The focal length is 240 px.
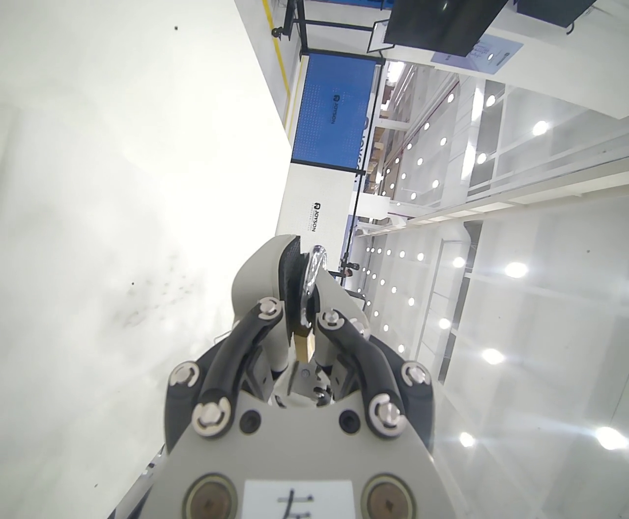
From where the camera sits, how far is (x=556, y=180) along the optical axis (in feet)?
11.028

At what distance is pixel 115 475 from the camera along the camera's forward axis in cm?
22.9

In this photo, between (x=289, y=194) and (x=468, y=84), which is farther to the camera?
(x=468, y=84)

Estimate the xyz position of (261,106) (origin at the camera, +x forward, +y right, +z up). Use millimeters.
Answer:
(394, -76, 261)

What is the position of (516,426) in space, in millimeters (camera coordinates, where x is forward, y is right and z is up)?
(3632, 3568, -2841)

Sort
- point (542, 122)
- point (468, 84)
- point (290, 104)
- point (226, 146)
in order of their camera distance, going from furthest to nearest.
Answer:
point (468, 84), point (542, 122), point (290, 104), point (226, 146)

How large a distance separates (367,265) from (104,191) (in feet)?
24.484

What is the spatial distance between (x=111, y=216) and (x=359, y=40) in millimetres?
3497

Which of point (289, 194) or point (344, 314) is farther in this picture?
point (289, 194)

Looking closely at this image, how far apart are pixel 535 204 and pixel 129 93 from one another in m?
5.644

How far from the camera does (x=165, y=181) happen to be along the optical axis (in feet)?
0.697

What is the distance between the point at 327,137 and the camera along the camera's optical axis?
2.977 m

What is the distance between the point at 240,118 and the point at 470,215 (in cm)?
614.8

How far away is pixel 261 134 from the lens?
42.4 centimetres

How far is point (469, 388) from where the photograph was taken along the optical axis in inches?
176.89

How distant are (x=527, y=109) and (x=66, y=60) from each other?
6.164 metres

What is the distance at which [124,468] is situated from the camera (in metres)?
0.242

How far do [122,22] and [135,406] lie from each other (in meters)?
0.337

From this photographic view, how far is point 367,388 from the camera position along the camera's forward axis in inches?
2.59

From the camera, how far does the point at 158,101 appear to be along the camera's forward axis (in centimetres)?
18.1

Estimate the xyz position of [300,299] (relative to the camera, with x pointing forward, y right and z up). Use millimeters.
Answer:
(117, -2, -20)

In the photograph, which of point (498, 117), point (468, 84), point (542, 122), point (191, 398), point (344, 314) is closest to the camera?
point (191, 398)
